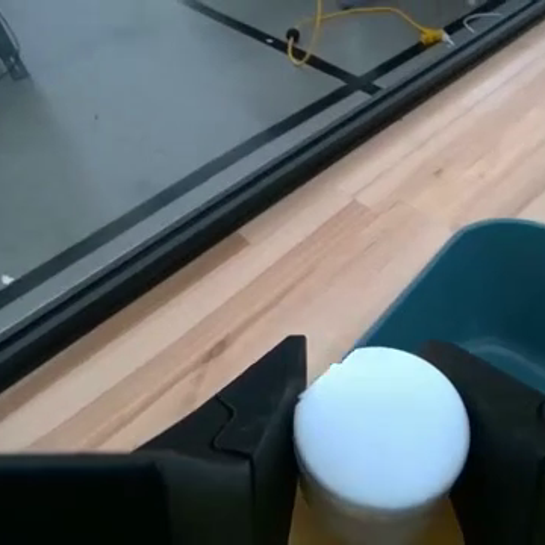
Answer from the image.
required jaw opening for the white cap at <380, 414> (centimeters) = 2.6
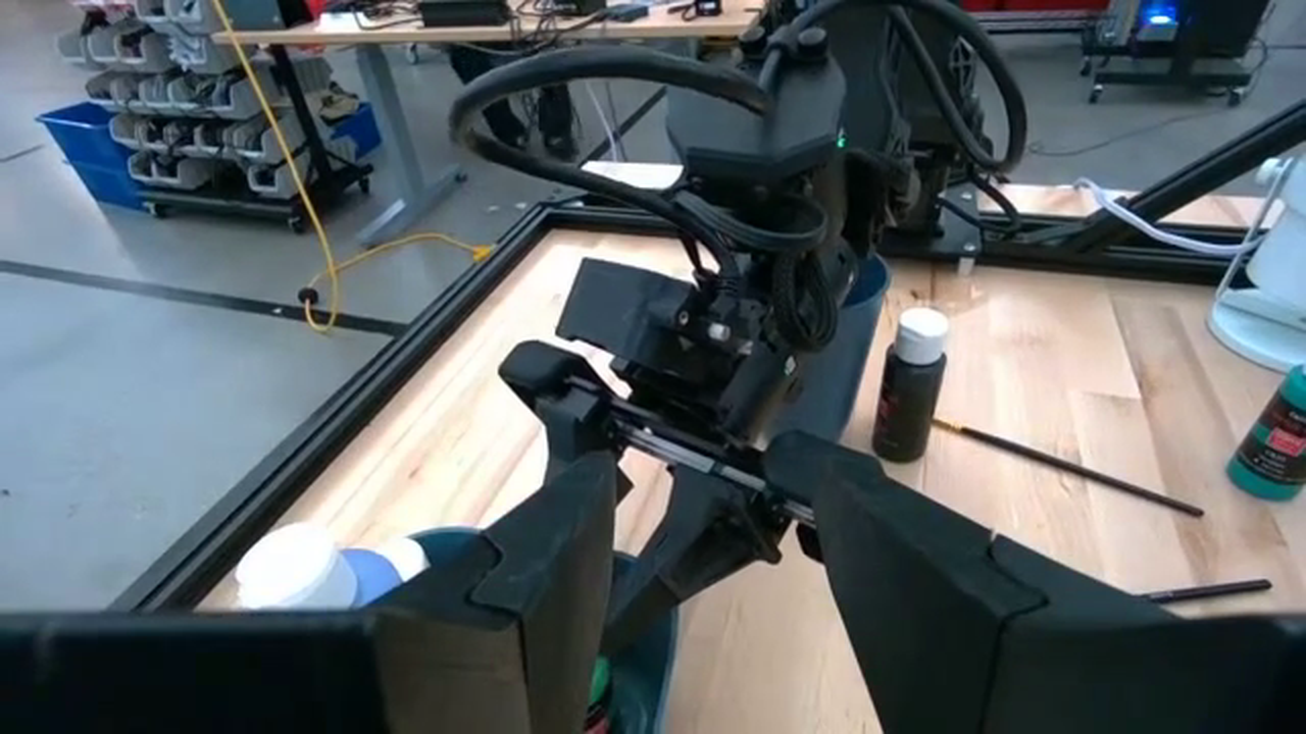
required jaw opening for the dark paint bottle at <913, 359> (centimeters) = 3.3
